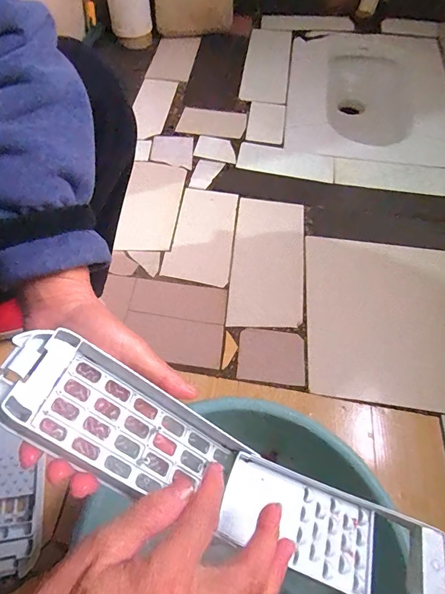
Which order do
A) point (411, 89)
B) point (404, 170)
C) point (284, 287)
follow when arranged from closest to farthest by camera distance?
point (284, 287), point (404, 170), point (411, 89)

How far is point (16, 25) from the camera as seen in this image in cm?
23.4

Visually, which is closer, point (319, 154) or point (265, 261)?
point (265, 261)

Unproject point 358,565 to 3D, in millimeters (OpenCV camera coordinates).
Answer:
(90, 180, 268)

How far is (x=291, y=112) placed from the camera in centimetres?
97.5

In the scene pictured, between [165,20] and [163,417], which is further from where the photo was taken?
[165,20]

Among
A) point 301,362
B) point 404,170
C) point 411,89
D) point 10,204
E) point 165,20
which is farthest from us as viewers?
point 411,89

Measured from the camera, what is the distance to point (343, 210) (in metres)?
0.804

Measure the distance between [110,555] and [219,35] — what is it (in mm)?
1283

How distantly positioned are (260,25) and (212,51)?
0.173 metres

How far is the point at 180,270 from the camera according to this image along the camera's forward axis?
0.690 meters

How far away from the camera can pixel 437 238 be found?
0.777 m

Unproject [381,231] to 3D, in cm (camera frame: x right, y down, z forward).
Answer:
(30.7, -13.0, 77.3)

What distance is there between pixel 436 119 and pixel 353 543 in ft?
3.556

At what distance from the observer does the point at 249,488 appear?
0.288m

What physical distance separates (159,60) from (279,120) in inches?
15.99

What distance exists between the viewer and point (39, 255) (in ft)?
0.813

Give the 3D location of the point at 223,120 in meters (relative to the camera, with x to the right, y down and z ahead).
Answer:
(-0.002, -0.445, 0.956)

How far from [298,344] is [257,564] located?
45.0 centimetres

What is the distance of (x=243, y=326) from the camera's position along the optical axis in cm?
64.2

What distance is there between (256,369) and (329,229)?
0.336 metres

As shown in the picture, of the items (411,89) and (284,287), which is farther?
(411,89)

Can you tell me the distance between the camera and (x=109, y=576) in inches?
6.94
